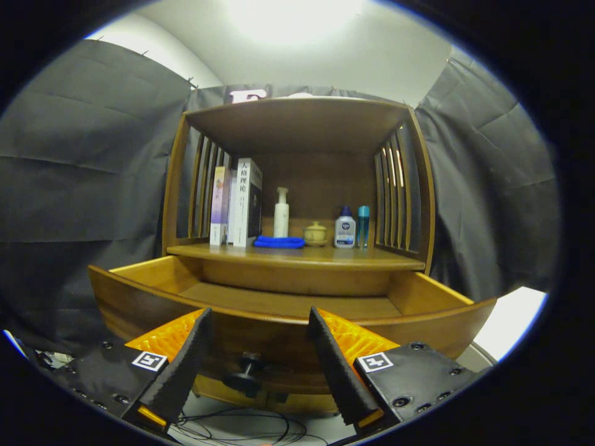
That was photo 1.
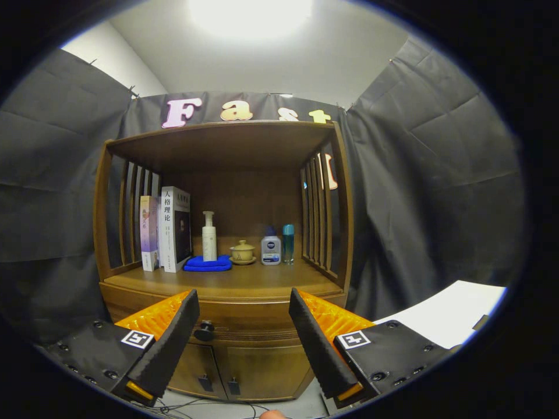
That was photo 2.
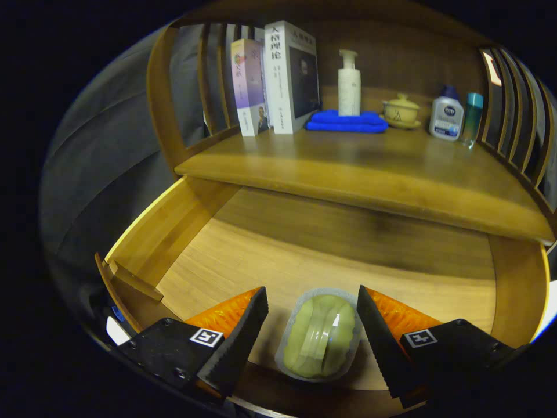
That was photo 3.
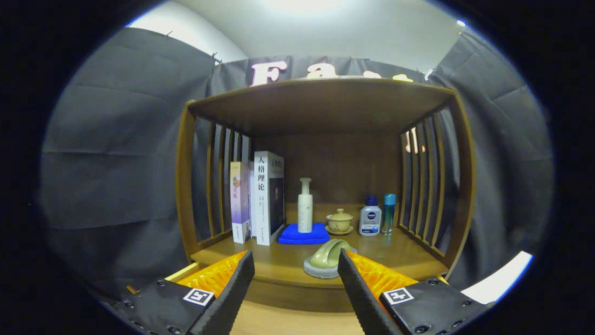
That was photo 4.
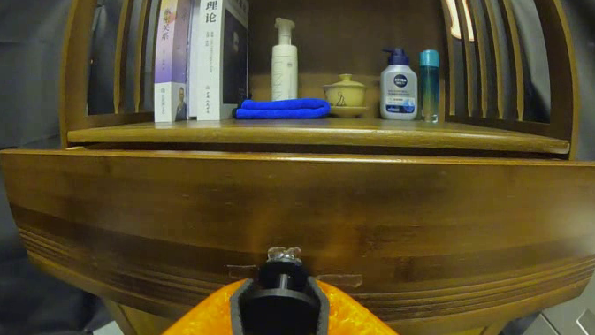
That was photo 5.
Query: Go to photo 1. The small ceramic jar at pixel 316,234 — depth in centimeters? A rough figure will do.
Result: Around 59 cm
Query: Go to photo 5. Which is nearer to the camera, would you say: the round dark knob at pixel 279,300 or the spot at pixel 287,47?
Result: The round dark knob at pixel 279,300
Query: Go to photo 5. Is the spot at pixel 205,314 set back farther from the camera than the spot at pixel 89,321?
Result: Nope
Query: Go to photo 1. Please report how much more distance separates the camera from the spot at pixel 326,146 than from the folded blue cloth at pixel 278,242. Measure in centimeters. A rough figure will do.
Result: Around 10 cm
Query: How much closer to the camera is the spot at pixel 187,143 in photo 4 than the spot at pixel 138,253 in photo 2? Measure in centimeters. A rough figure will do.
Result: 12 cm
